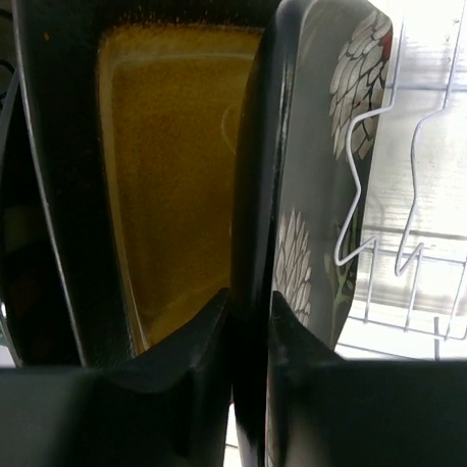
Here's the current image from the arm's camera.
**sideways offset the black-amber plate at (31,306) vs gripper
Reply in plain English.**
In the left-right direction, the black-amber plate at (31,306) is displaced from the claw by 0.061 metres to the left.

